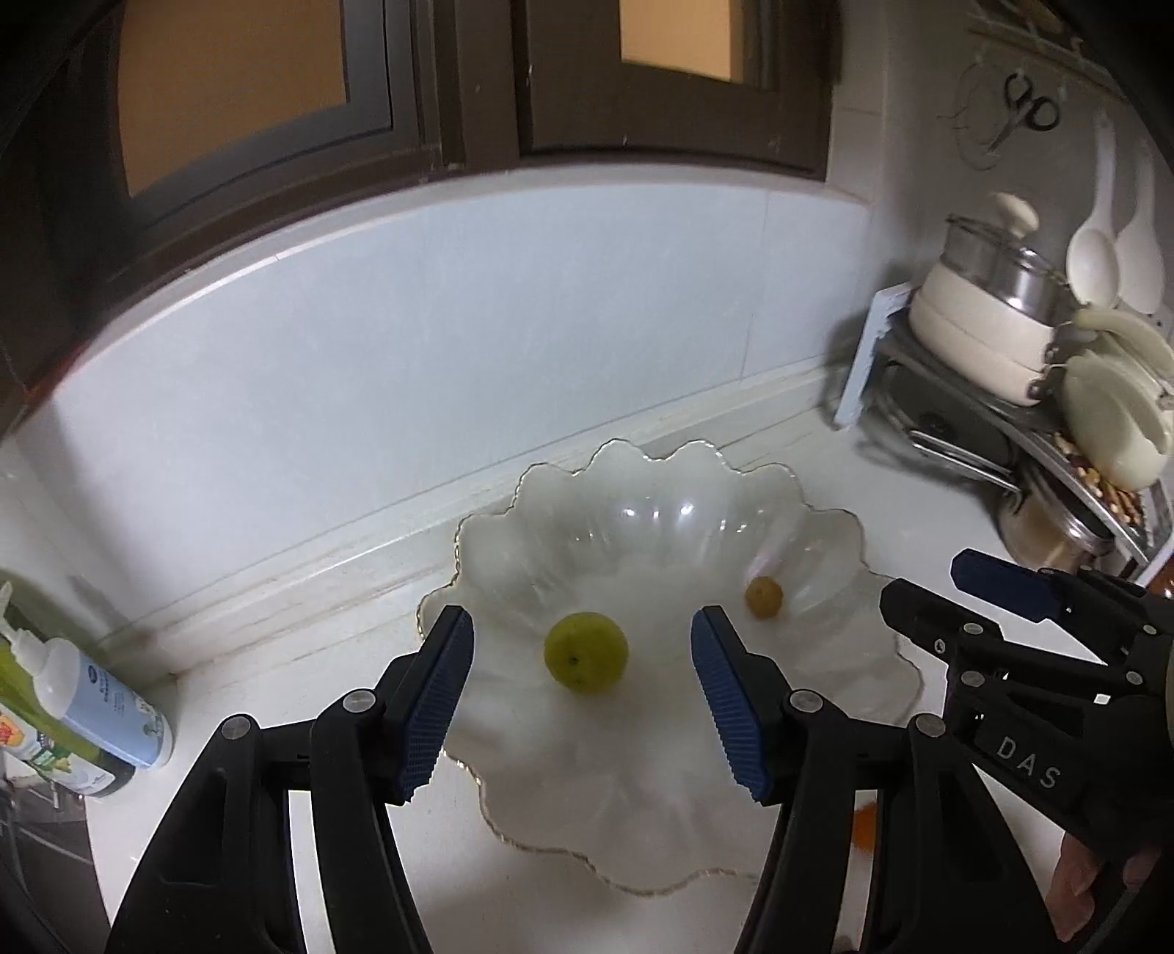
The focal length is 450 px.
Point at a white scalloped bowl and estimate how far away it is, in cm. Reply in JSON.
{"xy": [621, 780], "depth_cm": 21.8}
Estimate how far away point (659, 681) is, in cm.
26.3
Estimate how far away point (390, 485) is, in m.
0.29
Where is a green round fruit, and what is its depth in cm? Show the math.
Pixel: (585, 650)
Endpoints: (568, 688), (604, 615)
Apparent span = √((604 − 568)² + (688 − 615)²) = 81 px
Real span ≈ 4.6 cm
Distance from the camera = focal length × real span ÷ apparent span = 450 × 4.6 ÷ 81 = 25.6 cm
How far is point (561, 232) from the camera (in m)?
0.23
